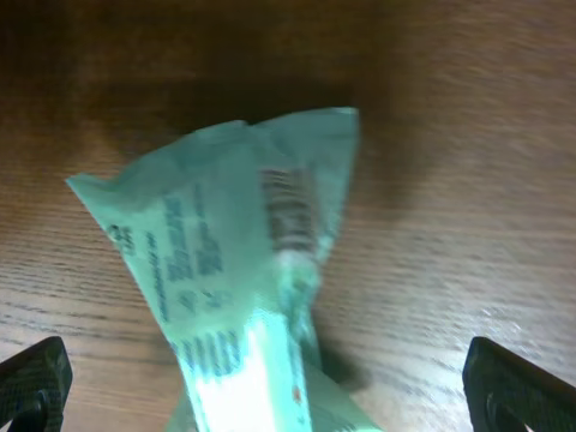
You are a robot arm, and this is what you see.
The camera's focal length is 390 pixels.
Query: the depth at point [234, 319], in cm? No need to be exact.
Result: 10 centimeters
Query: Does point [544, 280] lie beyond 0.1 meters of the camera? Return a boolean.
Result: true
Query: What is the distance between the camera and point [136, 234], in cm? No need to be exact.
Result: 10 centimeters
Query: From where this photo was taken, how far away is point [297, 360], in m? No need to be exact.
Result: 0.11 meters
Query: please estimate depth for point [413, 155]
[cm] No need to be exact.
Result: 12 centimeters
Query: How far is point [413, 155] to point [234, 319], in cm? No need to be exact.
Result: 7 centimeters
